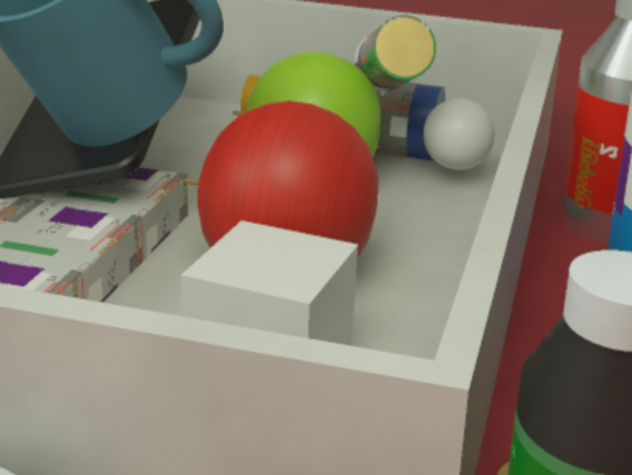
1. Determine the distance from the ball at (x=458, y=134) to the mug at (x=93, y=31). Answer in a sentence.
The distance from the ball at (x=458, y=134) to the mug at (x=93, y=31) is 209 mm.
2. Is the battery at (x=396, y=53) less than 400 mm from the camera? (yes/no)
no
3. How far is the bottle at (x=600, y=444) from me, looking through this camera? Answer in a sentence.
Looking through the camera, the bottle at (x=600, y=444) is about 264 mm away.
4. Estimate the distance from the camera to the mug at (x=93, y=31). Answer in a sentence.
From the viewpoint of this photo, the mug at (x=93, y=31) is 443 mm away.
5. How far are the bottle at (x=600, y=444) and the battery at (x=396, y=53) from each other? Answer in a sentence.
The distance separating the bottle at (x=600, y=444) and the battery at (x=396, y=53) is roughly 295 mm.
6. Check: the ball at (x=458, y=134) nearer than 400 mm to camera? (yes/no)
no
